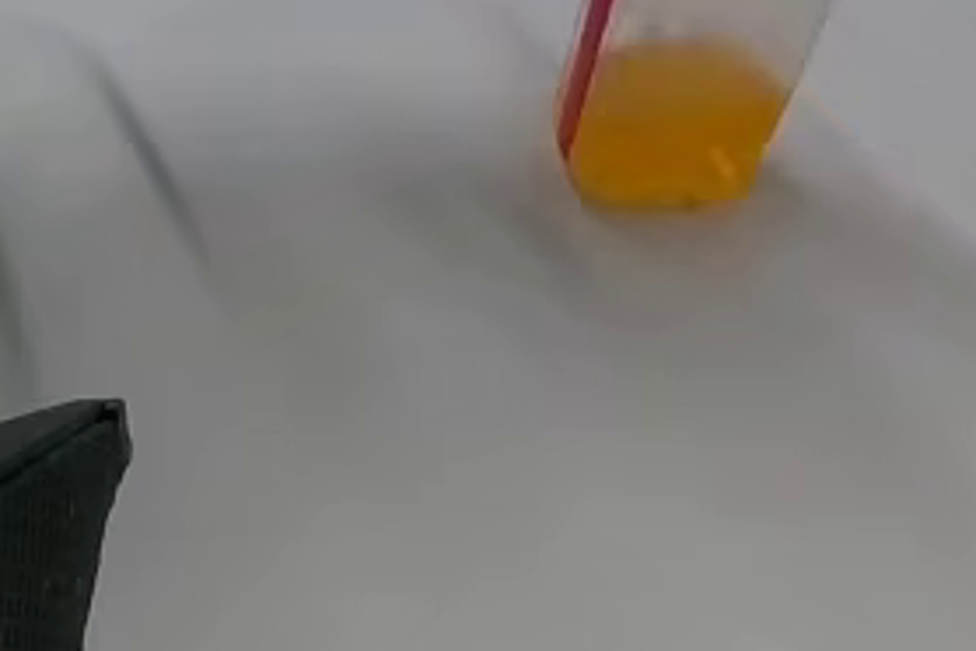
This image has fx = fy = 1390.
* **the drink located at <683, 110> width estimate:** 2.2 in
